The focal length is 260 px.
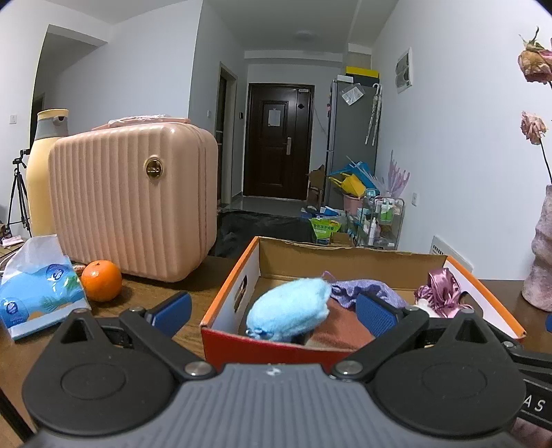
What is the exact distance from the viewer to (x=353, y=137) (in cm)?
268.0

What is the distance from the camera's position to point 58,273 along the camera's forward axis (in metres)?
0.25

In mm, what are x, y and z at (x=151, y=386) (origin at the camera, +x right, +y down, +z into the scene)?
(-29, 37, 48)

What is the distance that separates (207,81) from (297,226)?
2.48 meters

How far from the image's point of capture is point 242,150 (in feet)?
14.93

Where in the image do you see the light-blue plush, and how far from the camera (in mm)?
[288,310], 216 mm

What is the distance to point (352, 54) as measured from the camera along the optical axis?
9.544ft

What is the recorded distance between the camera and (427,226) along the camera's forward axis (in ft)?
4.51

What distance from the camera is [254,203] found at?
445.1 cm

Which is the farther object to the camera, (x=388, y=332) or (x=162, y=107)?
(x=162, y=107)

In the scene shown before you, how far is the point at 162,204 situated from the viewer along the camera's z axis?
1.052ft

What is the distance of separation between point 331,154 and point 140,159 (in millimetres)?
2701

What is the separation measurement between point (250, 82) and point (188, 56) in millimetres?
2250

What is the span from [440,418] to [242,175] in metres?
4.90

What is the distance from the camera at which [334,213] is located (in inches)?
108.02

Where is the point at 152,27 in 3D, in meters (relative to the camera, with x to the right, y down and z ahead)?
(-1.426, -2.371, 2.045)

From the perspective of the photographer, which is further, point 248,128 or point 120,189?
point 248,128

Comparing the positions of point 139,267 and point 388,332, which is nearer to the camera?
point 388,332
